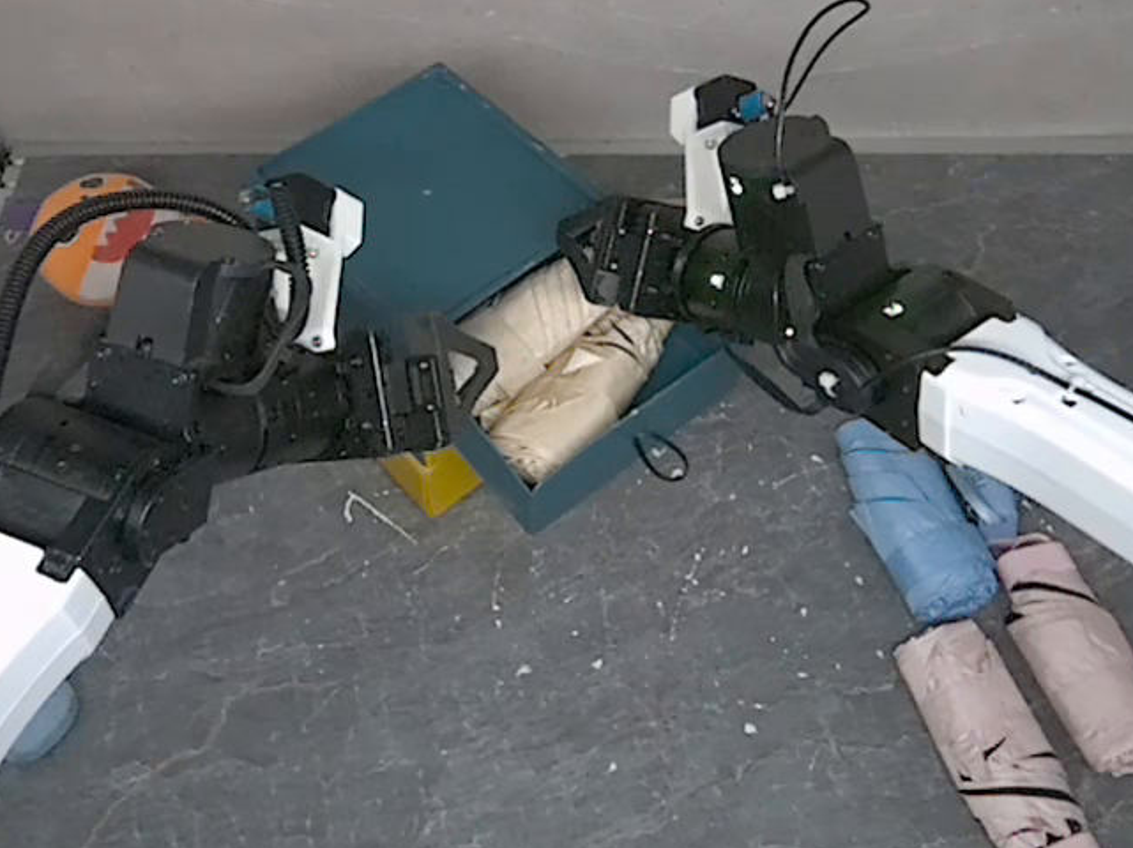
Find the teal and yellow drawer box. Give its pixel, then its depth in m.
(456, 196), 0.894 m
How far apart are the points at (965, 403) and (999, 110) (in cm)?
73.1
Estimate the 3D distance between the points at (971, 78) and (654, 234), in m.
0.61
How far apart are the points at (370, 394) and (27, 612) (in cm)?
20.4
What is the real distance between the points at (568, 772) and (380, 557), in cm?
20.8
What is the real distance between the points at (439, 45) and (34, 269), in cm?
66.8
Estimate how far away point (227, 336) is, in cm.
55.5
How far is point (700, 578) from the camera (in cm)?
95.7
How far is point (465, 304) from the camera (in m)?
0.84
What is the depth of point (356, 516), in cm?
98.7
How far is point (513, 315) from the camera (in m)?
0.85
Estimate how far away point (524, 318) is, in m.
0.84
